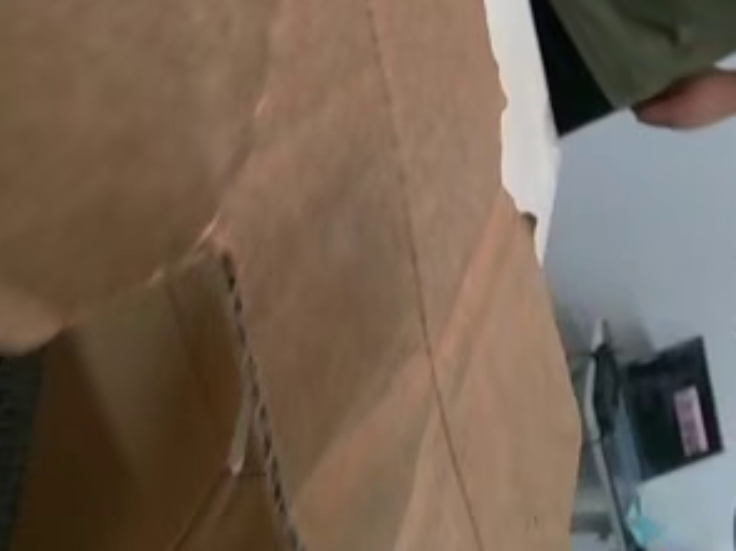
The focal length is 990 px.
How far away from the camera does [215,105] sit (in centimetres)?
7.0

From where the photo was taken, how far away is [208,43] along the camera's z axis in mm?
68

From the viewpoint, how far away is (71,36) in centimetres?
5.8

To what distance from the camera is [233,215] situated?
7.4 centimetres

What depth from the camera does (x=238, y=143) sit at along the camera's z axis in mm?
73

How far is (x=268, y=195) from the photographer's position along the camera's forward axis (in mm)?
78

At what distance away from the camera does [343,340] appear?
0.095 metres

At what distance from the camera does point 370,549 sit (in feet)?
0.320

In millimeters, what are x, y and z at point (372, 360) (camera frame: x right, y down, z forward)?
(0, 9, 104)

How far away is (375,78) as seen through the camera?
106 millimetres
